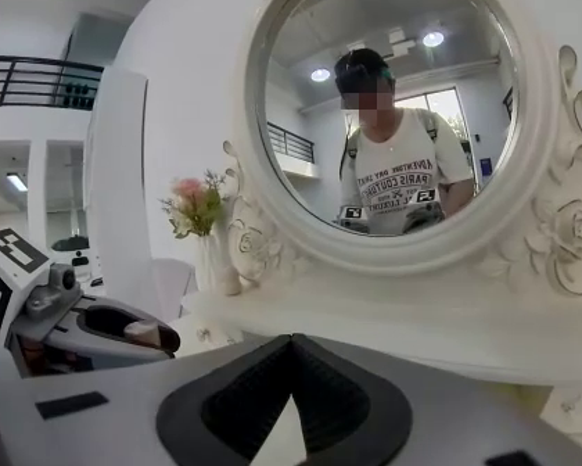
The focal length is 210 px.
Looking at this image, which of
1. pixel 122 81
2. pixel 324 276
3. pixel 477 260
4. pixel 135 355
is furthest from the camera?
pixel 122 81

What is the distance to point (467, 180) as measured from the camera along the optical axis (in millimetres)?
225

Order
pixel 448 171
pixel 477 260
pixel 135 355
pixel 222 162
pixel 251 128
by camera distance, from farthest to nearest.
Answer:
pixel 222 162
pixel 251 128
pixel 448 171
pixel 477 260
pixel 135 355

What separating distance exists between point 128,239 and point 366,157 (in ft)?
3.542

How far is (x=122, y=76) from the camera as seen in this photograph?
0.806 m

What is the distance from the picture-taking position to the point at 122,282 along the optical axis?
0.837 metres

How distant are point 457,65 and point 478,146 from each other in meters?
0.129

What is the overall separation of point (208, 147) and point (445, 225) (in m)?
0.546

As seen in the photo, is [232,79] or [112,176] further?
[112,176]

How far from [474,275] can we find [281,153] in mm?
372

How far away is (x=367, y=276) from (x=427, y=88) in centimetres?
29.8

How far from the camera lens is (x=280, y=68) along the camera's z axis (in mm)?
379

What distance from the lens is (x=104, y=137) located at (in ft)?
2.537

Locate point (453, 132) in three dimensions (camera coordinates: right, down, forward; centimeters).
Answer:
(22.4, -13.9, 23.0)

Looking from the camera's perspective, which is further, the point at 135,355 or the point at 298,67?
the point at 298,67

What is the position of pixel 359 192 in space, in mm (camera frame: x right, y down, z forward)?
(109, -65, 320)

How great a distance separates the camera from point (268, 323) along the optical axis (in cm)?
28.3

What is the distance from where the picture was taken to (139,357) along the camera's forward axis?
0.411 feet

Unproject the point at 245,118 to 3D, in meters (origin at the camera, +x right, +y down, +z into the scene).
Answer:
(-0.093, -0.236, 0.397)

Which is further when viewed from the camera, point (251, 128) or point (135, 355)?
point (251, 128)

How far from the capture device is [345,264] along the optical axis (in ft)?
1.000

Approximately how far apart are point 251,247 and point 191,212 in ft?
0.544

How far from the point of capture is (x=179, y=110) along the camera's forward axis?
62.9 cm
